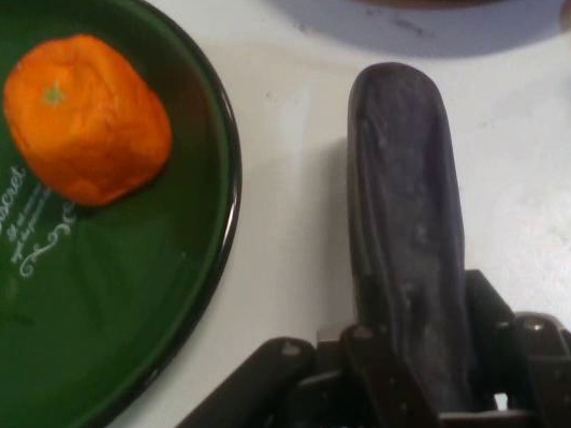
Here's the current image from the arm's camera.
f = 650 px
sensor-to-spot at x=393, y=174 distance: 0.188 m.
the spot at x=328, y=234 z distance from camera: 0.276 m.
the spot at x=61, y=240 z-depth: 0.288 m.
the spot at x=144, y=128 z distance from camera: 0.276 m.
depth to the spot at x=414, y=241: 0.175 m.
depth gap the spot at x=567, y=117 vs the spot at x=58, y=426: 0.048 m.
